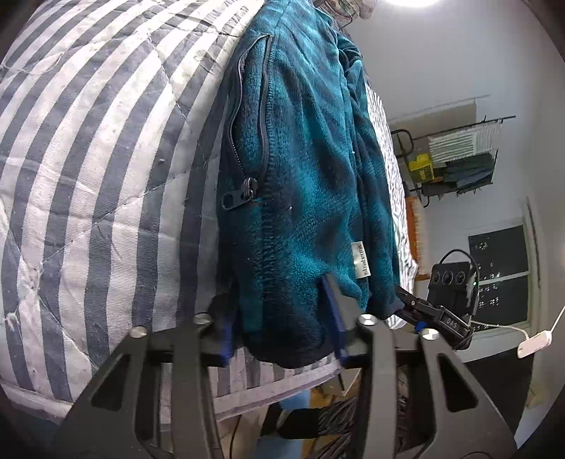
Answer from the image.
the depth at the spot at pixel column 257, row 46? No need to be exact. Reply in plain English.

From where the picture was taken, the spot at pixel column 257, row 46 is about 13 centimetres away.

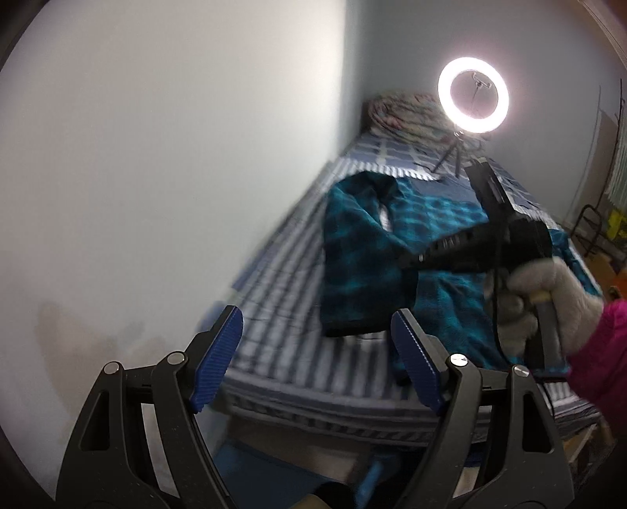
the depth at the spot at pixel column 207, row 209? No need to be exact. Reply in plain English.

From where the picture was taken, the spot at pixel column 207, row 209 is about 27 centimetres away.

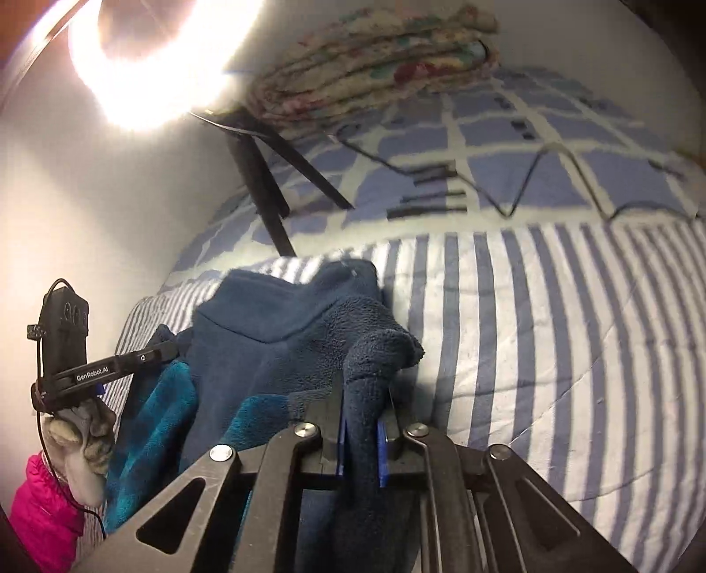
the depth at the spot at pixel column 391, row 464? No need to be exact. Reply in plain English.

From where the picture was taken, the spot at pixel column 391, row 464 is about 7 centimetres away.

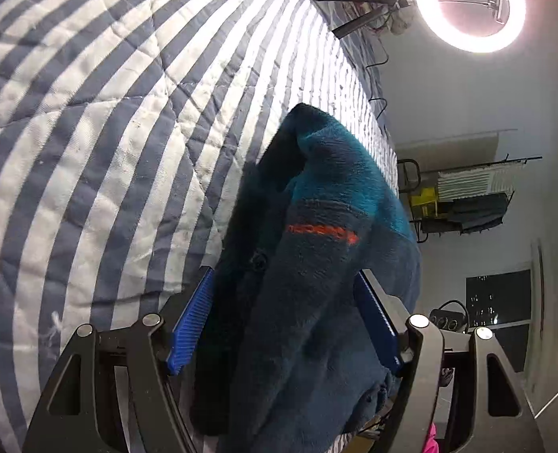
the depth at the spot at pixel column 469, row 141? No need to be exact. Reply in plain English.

From where the picture was taken, the spot at pixel column 469, row 141 is about 197 centimetres away.

